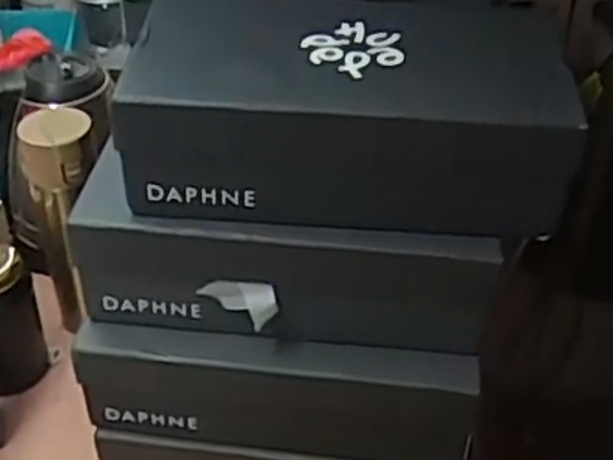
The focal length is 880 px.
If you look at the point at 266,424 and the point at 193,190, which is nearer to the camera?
the point at 193,190

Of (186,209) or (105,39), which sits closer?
(186,209)

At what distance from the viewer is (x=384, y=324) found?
62.7 cm

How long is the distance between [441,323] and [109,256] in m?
0.24

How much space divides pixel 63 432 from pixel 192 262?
0.966 ft

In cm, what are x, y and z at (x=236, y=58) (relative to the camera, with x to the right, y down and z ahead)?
(-4.6, -11.3, 58.1)

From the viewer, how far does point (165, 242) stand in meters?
0.60

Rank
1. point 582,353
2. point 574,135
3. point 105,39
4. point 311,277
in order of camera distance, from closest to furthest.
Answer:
1. point 574,135
2. point 311,277
3. point 582,353
4. point 105,39

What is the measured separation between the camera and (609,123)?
2.728 ft

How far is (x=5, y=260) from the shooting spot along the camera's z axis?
78.2 centimetres

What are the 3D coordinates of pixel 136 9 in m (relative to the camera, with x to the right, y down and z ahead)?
(-0.130, -0.169, 0.673)

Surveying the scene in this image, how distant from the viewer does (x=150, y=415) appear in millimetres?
678

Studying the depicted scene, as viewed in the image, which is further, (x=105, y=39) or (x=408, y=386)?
(x=105, y=39)

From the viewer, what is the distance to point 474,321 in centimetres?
62.4

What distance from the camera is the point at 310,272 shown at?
0.60m

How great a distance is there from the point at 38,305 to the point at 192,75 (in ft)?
1.25

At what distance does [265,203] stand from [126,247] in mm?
104

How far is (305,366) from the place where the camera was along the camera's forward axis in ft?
2.07

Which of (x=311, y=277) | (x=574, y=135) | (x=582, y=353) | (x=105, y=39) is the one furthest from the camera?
(x=105, y=39)

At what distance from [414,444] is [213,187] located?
0.25 m

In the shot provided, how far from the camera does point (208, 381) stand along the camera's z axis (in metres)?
0.64

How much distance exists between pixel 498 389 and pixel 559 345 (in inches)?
3.56

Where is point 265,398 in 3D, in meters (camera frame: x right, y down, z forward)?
(-0.030, 0.124, 0.645)
